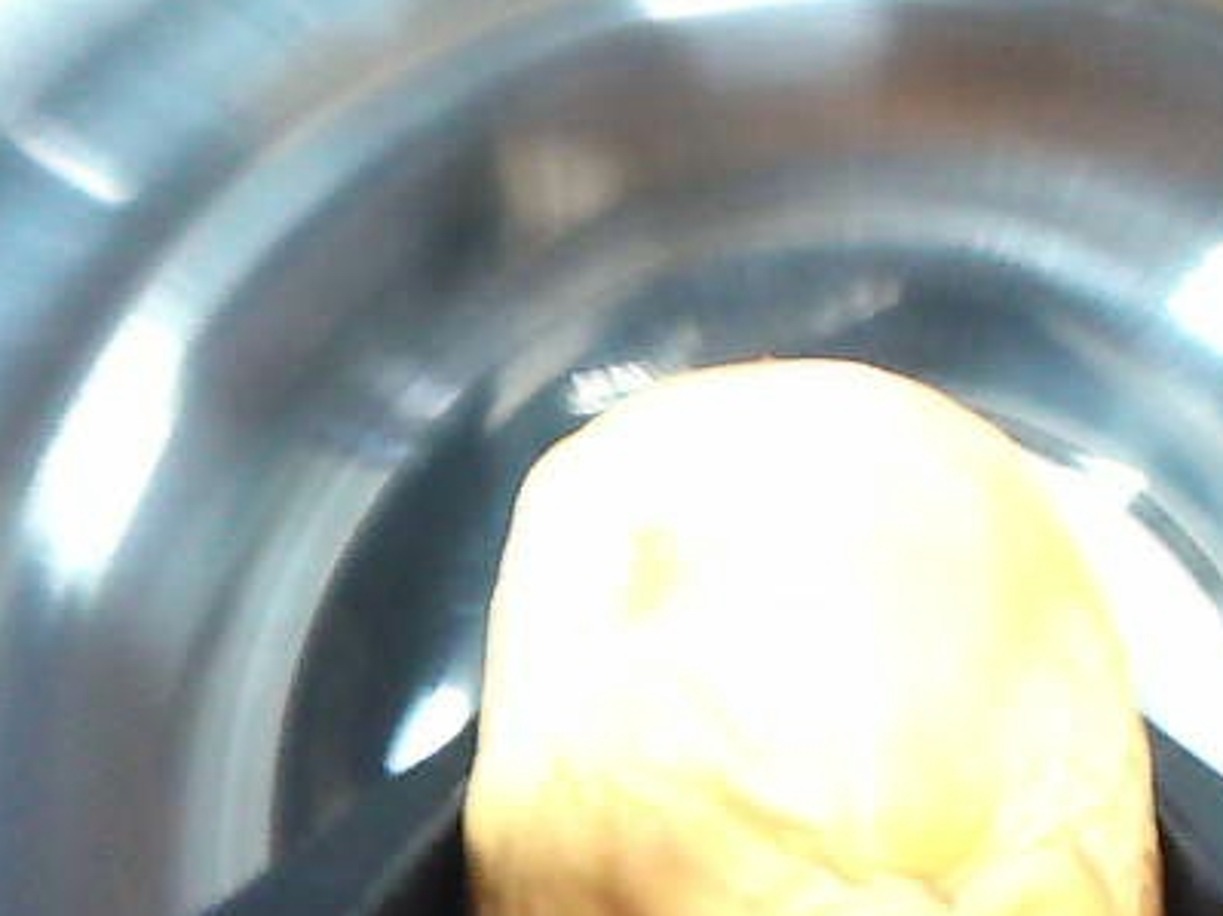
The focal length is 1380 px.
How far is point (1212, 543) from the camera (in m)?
0.21
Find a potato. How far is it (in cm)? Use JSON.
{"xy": [813, 834], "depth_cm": 7.9}
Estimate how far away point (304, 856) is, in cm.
8.5
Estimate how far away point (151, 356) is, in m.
0.17
